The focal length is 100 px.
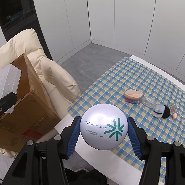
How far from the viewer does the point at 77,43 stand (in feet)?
4.30

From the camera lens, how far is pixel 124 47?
1.20 metres

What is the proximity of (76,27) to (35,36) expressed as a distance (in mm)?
876

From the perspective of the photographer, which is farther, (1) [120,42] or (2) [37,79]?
(1) [120,42]

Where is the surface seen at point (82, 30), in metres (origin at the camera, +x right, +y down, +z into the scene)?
(-0.167, -0.908, 1.245)

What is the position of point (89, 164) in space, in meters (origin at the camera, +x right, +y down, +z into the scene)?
(-0.041, 0.541, 0.590)

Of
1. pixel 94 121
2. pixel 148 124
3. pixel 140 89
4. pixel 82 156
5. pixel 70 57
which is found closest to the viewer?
pixel 94 121

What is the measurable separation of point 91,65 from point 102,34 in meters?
0.56

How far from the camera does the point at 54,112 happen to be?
33.0 centimetres

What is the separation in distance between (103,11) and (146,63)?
1045 millimetres

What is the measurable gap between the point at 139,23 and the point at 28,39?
1.09m

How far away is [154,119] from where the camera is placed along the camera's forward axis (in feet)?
0.96

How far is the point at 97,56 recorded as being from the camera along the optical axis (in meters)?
1.29

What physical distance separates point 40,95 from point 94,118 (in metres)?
0.22

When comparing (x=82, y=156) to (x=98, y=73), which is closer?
(x=82, y=156)

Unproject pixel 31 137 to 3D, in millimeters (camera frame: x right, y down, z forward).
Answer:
(-245, 175, 304)

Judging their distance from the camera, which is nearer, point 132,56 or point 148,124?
point 148,124

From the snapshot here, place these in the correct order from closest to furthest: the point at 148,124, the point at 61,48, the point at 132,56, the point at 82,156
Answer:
the point at 82,156 < the point at 148,124 < the point at 132,56 < the point at 61,48

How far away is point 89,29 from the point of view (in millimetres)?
1314

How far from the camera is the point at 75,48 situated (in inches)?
52.93

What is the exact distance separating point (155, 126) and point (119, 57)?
3.702 feet

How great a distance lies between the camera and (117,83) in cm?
40.4

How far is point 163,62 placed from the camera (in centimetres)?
96.2
